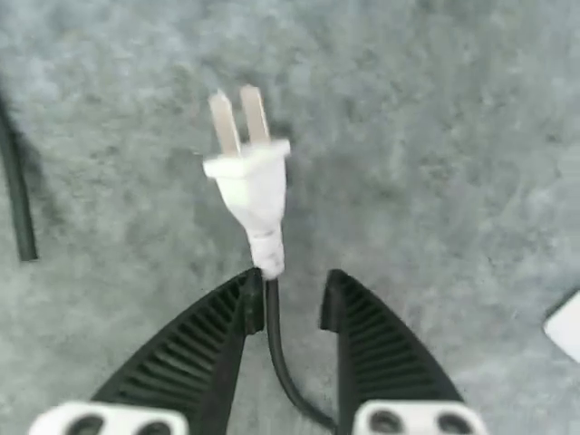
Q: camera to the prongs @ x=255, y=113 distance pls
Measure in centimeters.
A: approx. 11.4 cm
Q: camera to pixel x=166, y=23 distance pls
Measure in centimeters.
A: approx. 10.8 cm
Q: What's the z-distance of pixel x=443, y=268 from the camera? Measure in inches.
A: approx. 5.5 in
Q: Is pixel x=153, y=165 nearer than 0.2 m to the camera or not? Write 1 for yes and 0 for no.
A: 1
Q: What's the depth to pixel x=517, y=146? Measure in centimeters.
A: approx. 13.0 cm
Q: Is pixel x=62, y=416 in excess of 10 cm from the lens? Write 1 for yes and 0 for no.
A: 0
